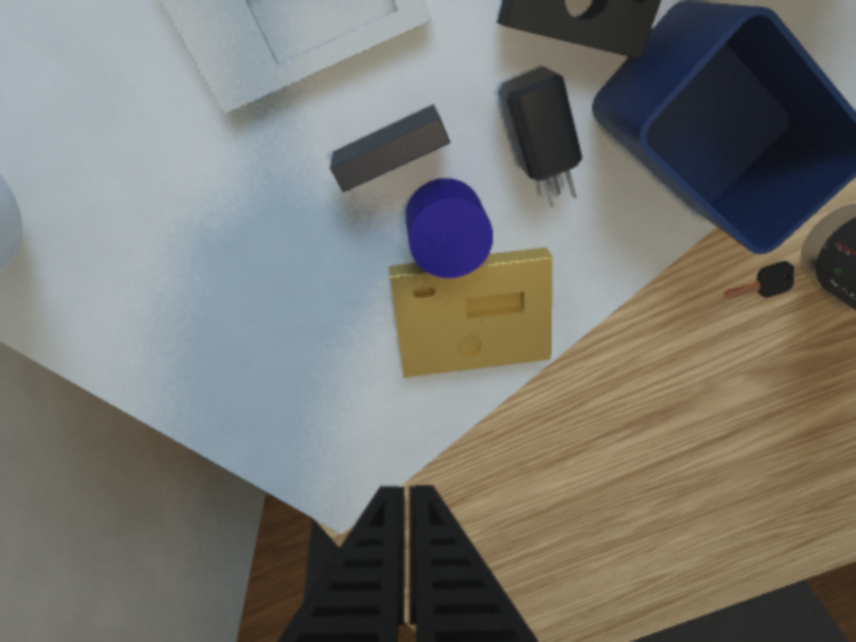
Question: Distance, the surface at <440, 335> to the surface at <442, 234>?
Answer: 7.6 centimeters

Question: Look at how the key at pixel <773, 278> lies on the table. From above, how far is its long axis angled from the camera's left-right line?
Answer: 18°

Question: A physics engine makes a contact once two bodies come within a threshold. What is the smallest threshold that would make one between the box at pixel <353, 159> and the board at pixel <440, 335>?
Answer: 5.9 centimeters

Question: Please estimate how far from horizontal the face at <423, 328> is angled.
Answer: 0°

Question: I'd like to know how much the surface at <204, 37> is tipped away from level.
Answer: 0°

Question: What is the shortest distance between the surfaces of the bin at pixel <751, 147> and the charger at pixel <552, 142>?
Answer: 1.6 centimeters

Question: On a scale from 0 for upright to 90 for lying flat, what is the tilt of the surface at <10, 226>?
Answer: 3°

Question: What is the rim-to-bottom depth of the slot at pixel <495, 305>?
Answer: 0.8 centimeters

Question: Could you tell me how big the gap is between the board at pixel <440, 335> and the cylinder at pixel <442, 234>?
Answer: 0.4 centimeters

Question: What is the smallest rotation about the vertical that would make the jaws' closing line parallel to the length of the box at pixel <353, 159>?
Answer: 24°

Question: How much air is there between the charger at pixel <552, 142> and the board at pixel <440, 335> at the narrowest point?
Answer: 3.4 centimeters

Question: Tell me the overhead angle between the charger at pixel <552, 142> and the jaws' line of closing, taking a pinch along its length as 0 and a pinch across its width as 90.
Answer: 68°

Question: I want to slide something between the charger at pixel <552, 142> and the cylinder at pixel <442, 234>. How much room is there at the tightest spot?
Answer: 2.7 centimeters

